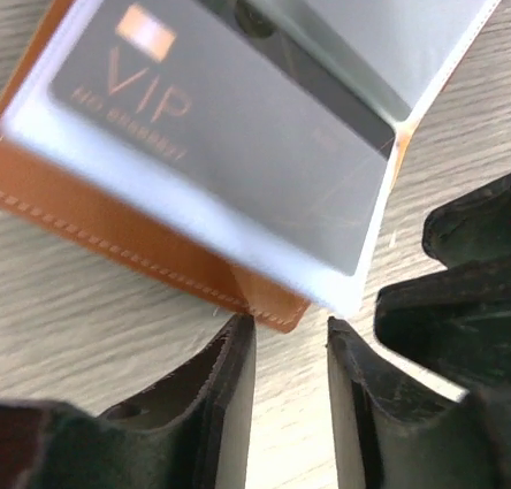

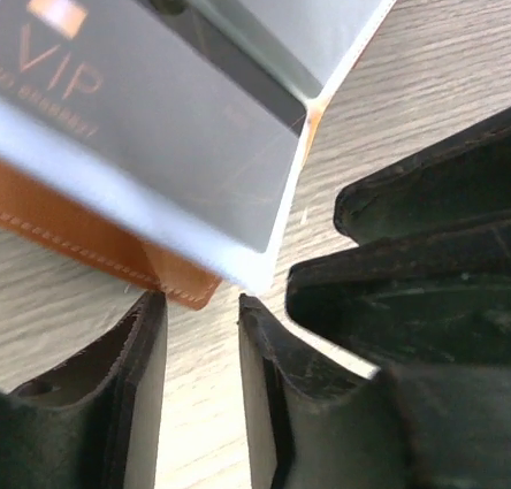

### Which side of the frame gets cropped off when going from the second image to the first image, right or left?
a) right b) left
a

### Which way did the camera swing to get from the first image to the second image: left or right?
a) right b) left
a

